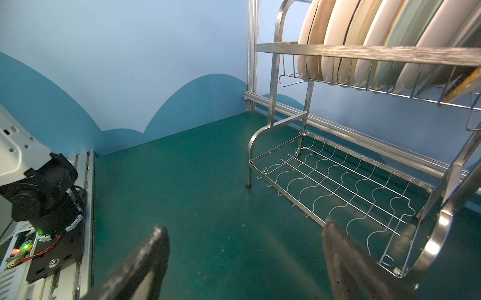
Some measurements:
[INFO] the dish rack at (x=316, y=184) L/R of the jaws: Right
[INFO] the dish rack at (x=316, y=184) forward distance from tips along the tool axis: 12.3 in
